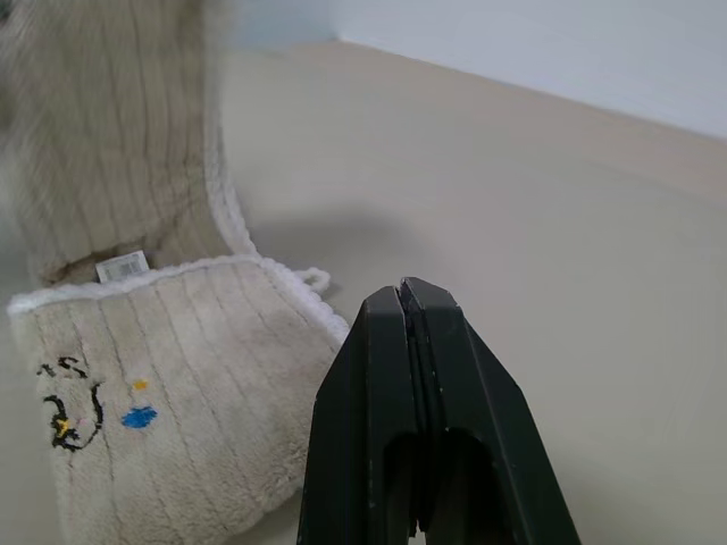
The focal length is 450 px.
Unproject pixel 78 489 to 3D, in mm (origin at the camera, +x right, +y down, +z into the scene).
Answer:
(-91, 71, 142)

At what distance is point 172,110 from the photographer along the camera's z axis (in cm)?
20.8

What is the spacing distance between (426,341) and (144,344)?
0.15 metres

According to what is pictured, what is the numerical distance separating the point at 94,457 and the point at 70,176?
4.85 inches

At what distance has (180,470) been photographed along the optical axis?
0.466 feet

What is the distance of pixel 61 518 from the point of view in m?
0.14

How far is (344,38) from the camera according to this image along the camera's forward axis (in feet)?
2.87

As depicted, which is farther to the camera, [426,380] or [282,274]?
[282,274]

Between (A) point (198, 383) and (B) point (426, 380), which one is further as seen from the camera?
(A) point (198, 383)

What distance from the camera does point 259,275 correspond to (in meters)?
0.23

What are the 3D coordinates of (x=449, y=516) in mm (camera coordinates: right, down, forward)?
(12, 34, 62)

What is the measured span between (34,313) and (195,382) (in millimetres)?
88

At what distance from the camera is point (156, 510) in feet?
0.43

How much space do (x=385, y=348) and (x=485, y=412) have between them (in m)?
0.02

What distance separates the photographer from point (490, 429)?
59 millimetres

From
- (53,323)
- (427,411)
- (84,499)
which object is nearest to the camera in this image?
(427,411)

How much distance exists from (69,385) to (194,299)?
6.0cm

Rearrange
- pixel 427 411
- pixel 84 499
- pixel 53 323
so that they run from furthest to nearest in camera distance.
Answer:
pixel 53 323 → pixel 84 499 → pixel 427 411

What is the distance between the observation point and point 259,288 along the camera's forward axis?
0.710 ft

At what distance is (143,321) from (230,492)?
9.2cm

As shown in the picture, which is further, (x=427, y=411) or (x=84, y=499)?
(x=84, y=499)

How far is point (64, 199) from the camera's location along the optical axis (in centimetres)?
20.1

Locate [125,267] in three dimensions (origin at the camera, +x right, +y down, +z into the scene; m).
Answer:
(-0.115, -0.001, 0.217)
